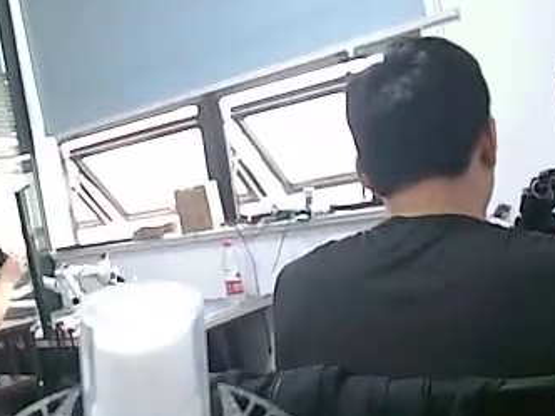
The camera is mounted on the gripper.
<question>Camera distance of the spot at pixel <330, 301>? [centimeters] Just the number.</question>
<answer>83.2</answer>
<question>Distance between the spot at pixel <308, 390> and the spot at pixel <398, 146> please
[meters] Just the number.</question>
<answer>0.304</answer>
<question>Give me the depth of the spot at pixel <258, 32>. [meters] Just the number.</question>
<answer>2.787</answer>
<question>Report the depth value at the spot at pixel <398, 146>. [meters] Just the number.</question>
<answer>0.857</answer>
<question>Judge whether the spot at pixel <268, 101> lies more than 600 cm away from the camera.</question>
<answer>no</answer>
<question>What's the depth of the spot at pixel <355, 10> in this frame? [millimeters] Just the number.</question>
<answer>2573</answer>
